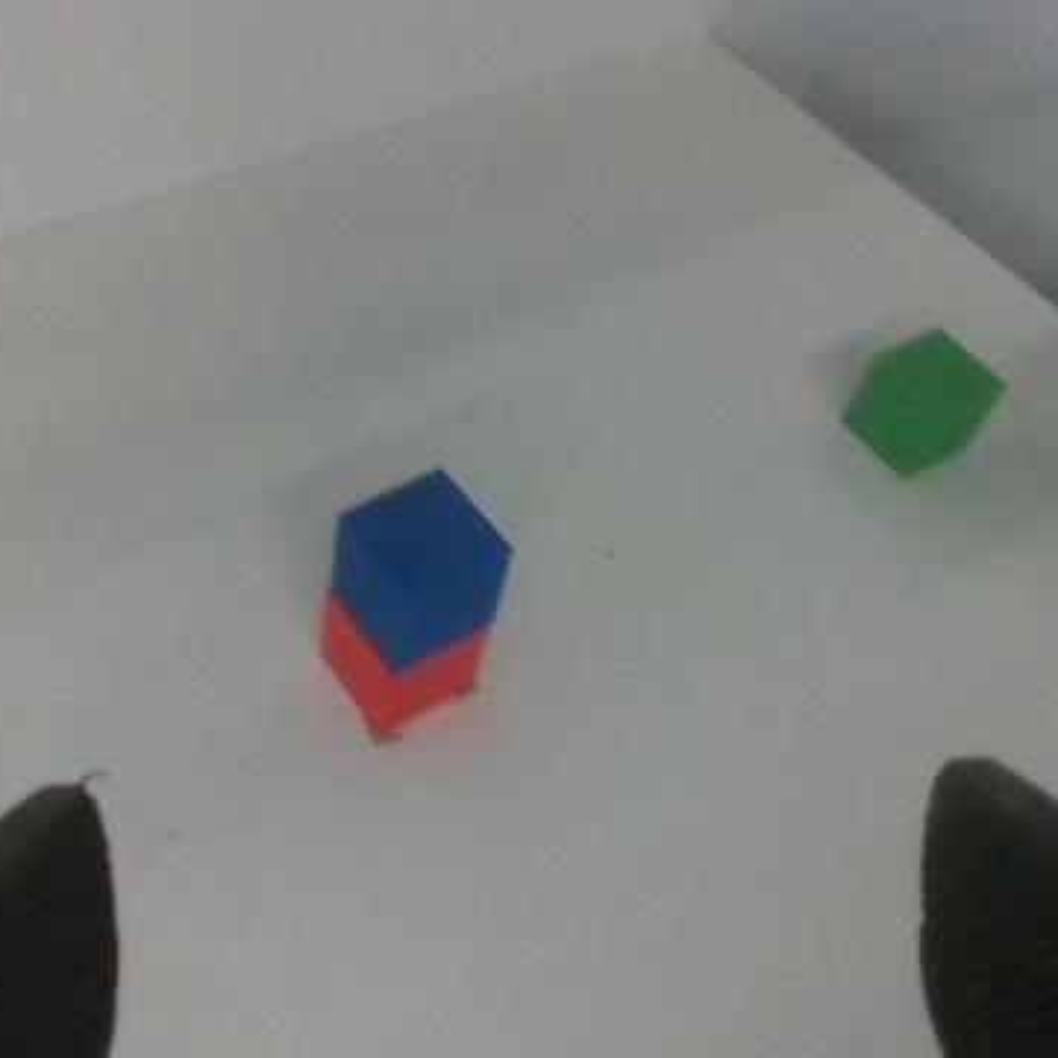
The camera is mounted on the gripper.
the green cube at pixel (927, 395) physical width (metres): 0.07
